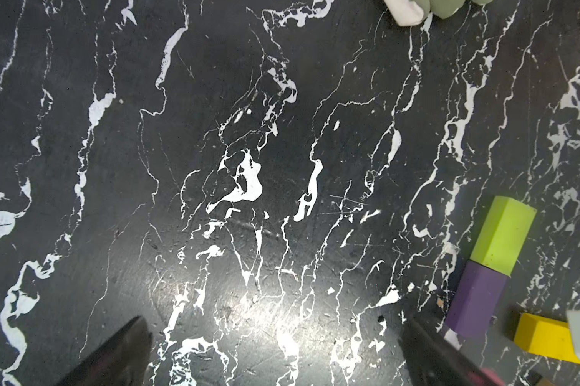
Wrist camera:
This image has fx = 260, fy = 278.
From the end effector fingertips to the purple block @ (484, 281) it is 223 mm.
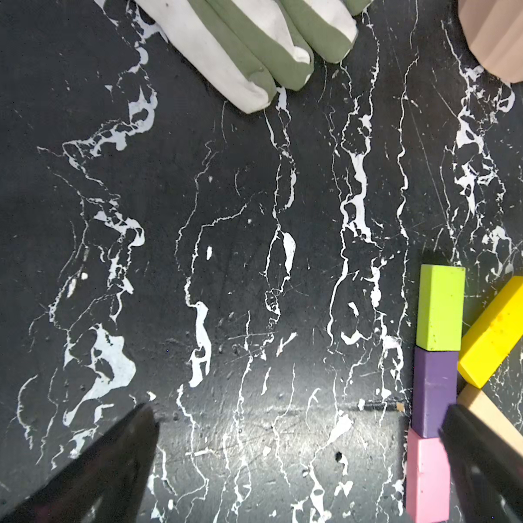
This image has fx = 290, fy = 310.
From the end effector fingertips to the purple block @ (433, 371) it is 161 mm.
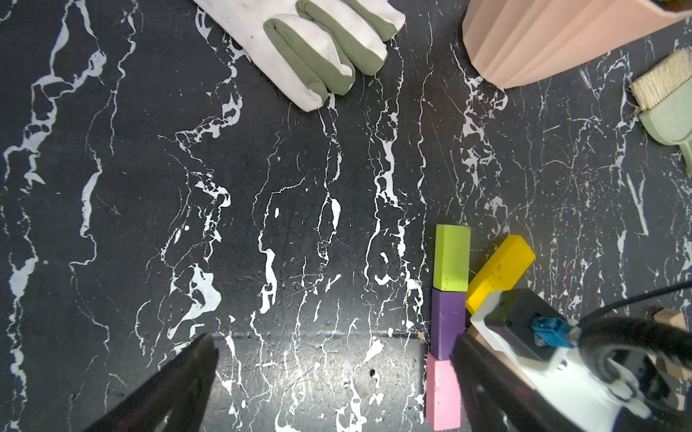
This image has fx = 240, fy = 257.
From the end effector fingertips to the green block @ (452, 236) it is 185 mm.
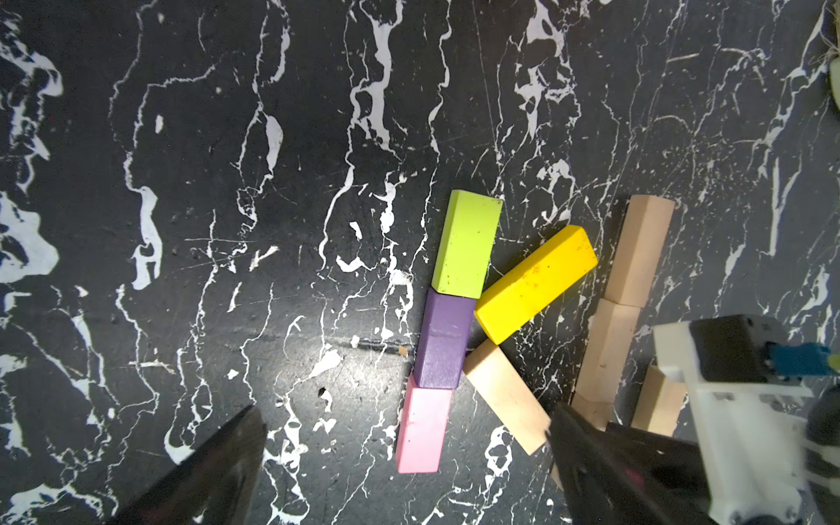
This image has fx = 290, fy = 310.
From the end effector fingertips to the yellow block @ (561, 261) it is 152 mm.
